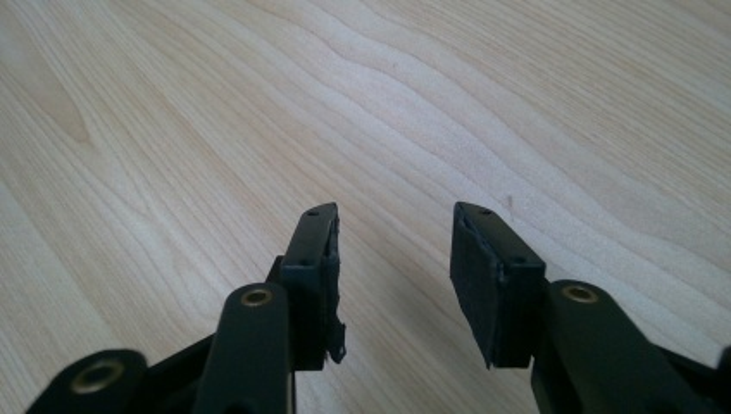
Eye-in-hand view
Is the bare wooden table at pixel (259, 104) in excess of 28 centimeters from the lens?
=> No.
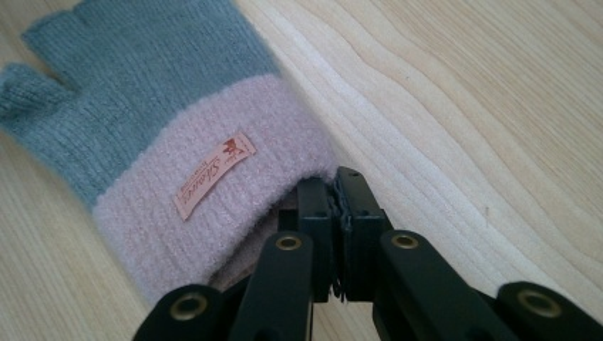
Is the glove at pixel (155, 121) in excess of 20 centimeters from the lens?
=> No.
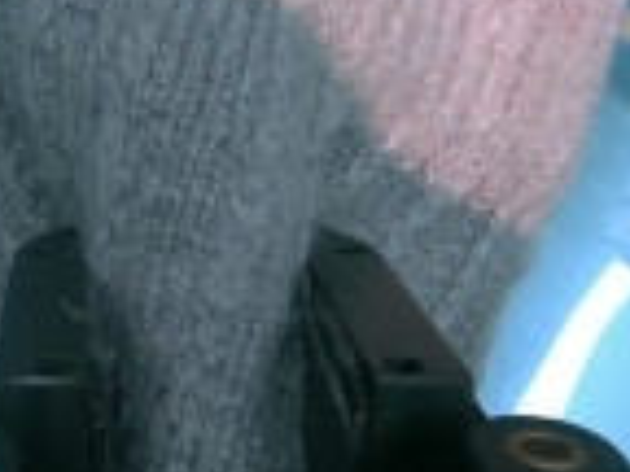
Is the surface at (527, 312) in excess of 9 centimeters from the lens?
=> Yes.
